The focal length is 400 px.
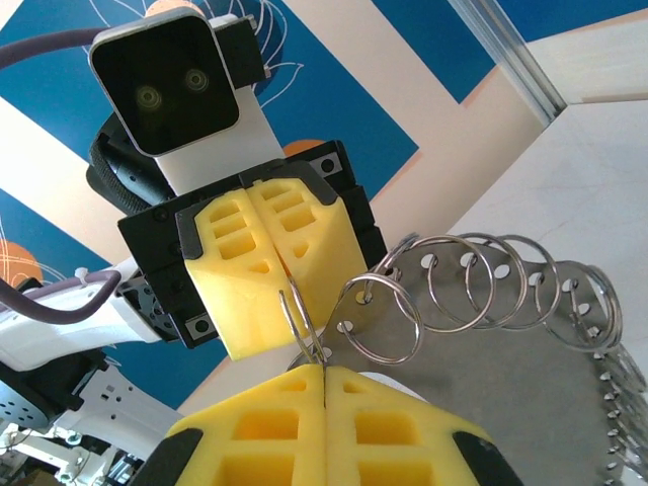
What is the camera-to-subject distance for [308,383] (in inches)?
3.20

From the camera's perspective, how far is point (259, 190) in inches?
5.49

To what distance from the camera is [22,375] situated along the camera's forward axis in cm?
37.4

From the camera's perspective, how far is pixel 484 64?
2.393ft

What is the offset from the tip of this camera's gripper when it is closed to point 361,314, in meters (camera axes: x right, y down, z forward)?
(0.010, -0.014, 0.015)

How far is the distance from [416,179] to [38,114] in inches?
25.77

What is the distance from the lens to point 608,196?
0.51m

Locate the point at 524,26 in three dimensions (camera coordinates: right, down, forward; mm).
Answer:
(344, -366, 666)

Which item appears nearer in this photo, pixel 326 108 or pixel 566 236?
pixel 566 236

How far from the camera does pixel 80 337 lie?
331 millimetres

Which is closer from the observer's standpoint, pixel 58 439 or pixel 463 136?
pixel 463 136

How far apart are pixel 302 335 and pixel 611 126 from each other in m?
0.69

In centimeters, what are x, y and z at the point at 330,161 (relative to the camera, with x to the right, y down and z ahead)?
(0.4, -3.7, 18.1)

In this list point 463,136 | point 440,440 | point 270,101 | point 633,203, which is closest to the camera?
point 440,440

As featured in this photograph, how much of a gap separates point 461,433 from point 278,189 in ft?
0.33

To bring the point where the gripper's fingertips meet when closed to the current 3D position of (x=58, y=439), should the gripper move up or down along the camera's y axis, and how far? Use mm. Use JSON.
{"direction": "down", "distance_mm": 569}

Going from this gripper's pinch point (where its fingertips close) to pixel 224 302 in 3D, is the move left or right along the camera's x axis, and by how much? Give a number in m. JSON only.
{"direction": "left", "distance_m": 0.028}

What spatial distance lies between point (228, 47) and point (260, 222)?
7.3 cm

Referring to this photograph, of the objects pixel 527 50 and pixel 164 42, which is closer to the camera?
pixel 164 42

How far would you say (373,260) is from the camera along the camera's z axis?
18.3 cm

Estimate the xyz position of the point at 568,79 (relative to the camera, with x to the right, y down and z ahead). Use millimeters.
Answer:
(429, -285, 686)

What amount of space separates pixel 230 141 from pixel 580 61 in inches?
27.55

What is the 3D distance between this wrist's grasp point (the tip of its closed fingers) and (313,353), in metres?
0.009

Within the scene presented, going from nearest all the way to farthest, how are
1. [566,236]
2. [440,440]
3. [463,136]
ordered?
[440,440] < [566,236] < [463,136]

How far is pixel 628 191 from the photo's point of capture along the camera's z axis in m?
0.49

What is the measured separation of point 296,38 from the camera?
664 millimetres

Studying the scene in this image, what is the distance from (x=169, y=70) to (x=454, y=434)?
140 millimetres
